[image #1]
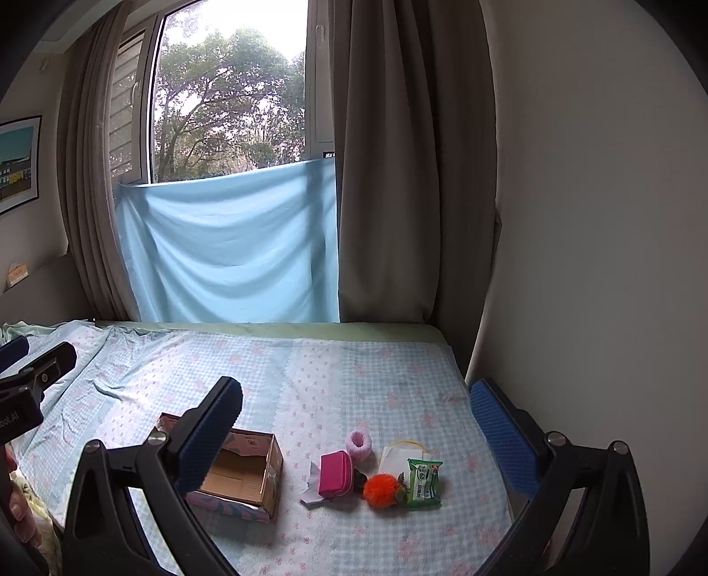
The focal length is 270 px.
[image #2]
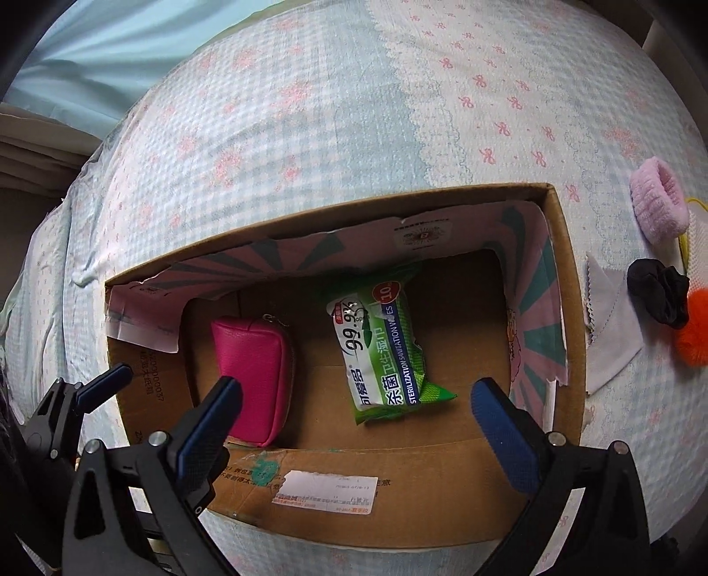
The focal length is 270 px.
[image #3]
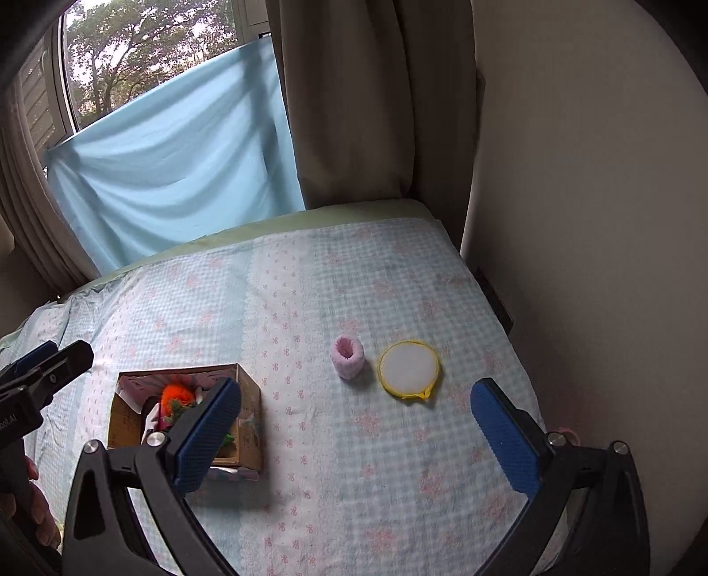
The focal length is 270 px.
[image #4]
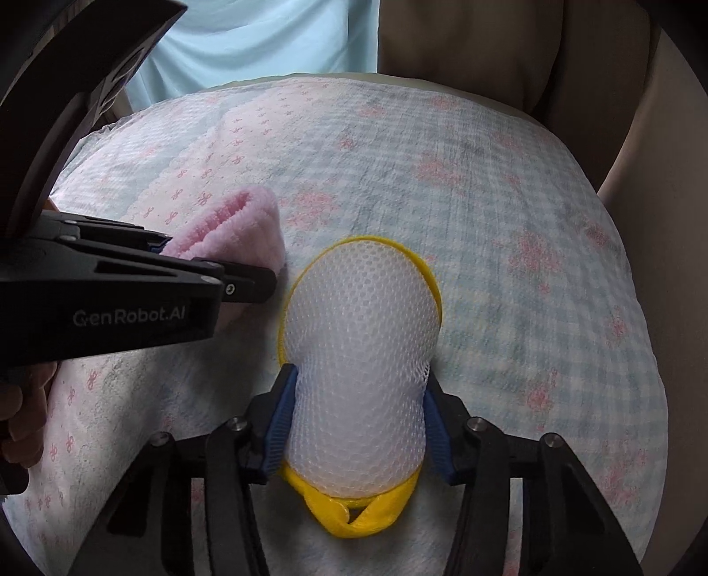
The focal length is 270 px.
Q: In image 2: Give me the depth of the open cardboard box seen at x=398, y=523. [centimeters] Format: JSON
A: {"result_cm": 10.9}
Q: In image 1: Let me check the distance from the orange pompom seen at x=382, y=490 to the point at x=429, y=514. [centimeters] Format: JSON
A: {"result_cm": 11.9}
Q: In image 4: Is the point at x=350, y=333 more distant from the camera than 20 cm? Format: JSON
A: {"result": false}
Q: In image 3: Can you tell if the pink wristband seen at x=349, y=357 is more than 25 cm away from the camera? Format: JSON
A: {"result": true}
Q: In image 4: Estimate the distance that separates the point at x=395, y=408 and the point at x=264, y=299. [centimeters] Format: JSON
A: {"result_cm": 8.8}
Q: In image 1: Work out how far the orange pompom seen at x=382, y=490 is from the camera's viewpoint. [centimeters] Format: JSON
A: {"result_cm": 42.5}
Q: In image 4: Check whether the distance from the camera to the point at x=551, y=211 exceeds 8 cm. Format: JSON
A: {"result": true}
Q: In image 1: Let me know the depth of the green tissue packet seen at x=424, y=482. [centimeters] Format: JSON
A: {"result_cm": 44.1}
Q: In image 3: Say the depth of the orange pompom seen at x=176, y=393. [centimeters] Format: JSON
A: {"result_cm": 39.0}
